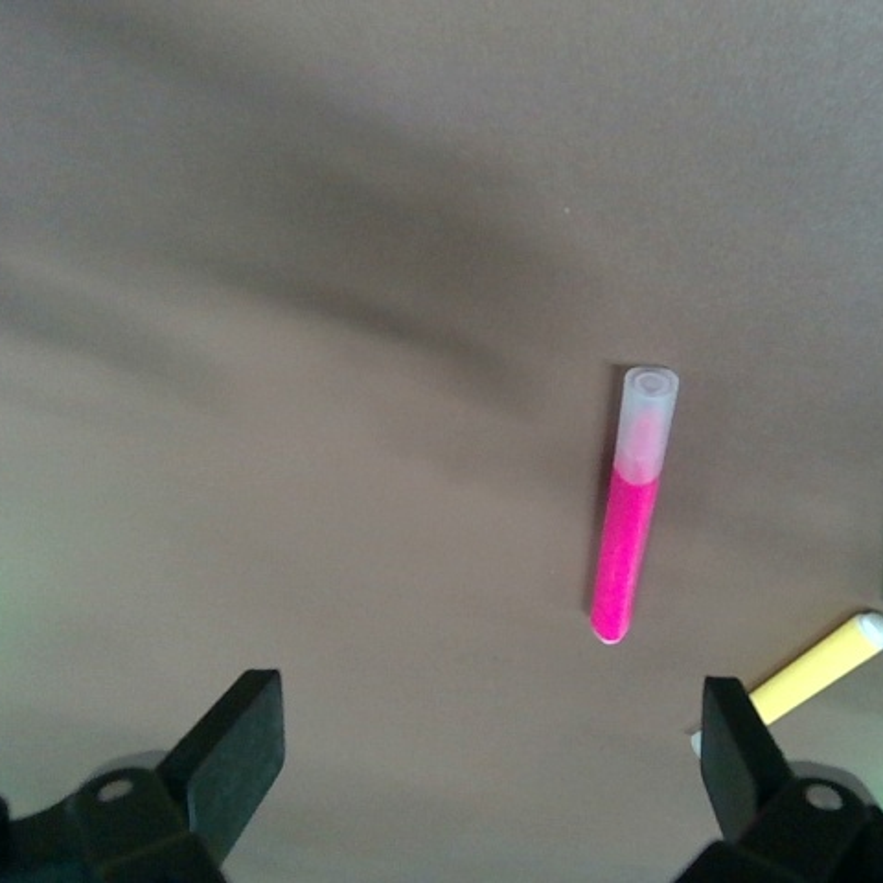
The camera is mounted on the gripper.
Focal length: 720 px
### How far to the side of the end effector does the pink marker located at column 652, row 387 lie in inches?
1.7 to the right

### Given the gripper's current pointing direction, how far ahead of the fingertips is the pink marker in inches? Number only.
1.8

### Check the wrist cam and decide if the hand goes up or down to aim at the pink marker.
up

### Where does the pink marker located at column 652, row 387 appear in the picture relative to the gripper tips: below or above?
above

